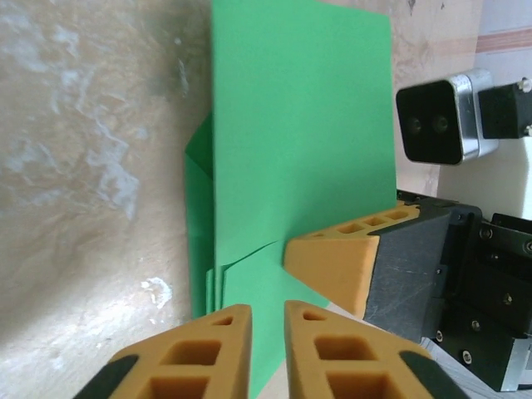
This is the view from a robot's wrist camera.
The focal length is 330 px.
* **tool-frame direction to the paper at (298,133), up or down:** up
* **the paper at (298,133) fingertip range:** 7.1 cm
